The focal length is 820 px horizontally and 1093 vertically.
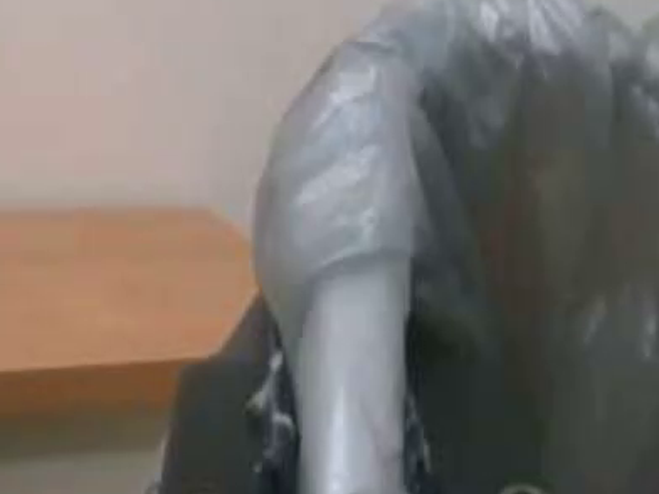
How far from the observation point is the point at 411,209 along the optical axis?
131mm

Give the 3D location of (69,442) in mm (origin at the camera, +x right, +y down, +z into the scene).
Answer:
(-101, 58, 311)

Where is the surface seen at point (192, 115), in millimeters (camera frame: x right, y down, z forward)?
(-109, -78, 650)

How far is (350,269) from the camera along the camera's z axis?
4.86 inches

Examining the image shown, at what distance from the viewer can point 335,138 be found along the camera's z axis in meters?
0.13

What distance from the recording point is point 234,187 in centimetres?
67.1

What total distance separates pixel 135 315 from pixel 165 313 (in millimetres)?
13

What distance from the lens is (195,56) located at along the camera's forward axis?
0.65 meters

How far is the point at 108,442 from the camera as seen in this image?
31.7 centimetres

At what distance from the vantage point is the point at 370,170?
0.13 m

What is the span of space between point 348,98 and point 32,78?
51.6 centimetres

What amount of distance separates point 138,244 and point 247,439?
395mm

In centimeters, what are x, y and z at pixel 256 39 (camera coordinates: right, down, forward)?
(-6.0, -12.5, 66.5)

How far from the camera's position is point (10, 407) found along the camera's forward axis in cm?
28.8

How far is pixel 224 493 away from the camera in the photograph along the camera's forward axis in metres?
0.11

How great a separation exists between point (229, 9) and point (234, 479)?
1.877ft
